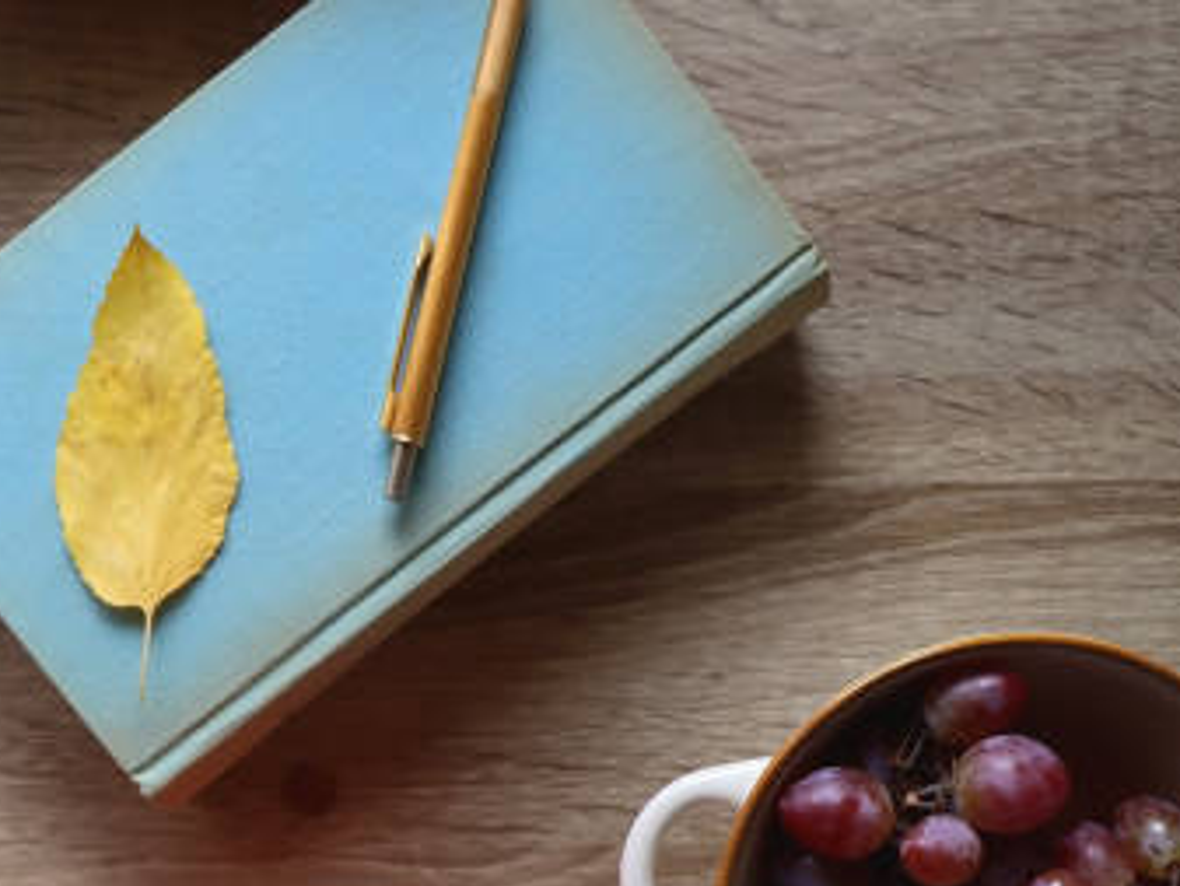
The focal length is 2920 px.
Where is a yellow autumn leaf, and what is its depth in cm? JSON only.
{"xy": [145, 443], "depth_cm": 72.5}
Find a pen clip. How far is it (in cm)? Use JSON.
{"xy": [407, 327], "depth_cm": 72.0}
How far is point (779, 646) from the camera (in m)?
0.752
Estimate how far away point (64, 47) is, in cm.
76.1
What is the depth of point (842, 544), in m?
0.752
